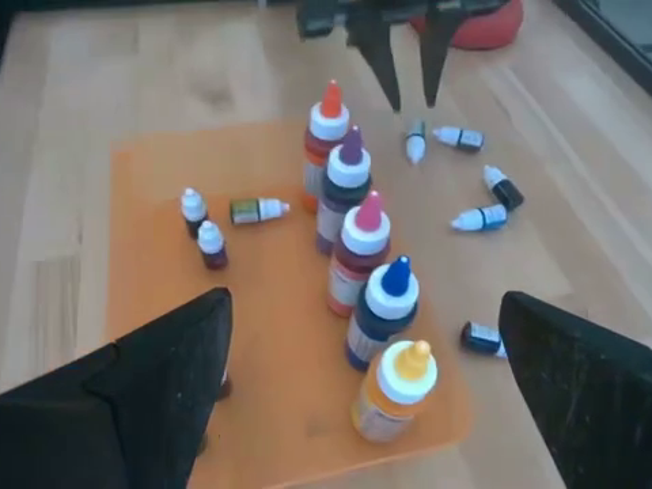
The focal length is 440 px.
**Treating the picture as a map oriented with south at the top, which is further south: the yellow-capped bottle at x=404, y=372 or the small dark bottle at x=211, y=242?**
The small dark bottle

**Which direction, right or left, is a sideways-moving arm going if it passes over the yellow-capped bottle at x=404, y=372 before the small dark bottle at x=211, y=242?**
Left

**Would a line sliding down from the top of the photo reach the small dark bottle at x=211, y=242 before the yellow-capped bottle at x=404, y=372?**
Yes

